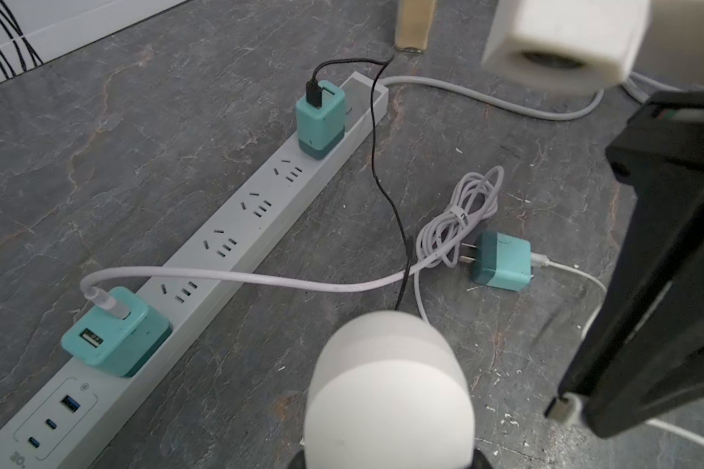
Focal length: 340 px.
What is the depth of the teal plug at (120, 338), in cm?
19.7
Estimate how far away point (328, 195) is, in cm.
33.3
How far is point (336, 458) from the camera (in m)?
0.077
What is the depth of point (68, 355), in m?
0.253
